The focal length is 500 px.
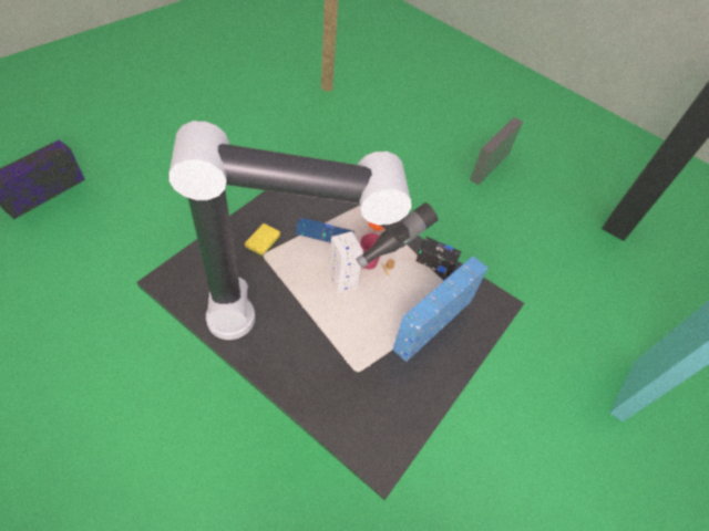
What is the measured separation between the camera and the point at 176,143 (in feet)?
3.242

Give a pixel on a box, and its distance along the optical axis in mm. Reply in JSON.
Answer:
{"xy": [438, 308], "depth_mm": 1372}

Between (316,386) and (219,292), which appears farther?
(316,386)

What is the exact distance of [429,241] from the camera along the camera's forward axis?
1672 millimetres

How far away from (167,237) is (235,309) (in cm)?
144.4

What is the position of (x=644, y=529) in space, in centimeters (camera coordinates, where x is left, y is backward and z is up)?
(-114.7, -196.1, -104.6)

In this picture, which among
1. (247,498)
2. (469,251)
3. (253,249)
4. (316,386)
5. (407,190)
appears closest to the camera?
(407,190)

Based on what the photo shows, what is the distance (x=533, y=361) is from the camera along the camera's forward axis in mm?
2371

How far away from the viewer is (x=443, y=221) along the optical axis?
2870mm

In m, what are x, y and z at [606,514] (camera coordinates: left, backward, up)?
(-1.008, -1.981, -0.999)

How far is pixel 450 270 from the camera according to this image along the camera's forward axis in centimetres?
165.5

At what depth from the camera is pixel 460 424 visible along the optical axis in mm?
2153

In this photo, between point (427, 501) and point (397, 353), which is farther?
point (427, 501)

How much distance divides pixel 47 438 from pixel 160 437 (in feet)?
1.426

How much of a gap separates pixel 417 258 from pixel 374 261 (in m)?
0.159

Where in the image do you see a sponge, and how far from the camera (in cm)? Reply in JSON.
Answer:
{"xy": [263, 239], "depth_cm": 167.5}

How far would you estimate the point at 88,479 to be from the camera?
1.892 m

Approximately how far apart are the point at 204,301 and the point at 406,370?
2.145ft

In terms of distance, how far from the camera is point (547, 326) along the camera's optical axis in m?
2.497
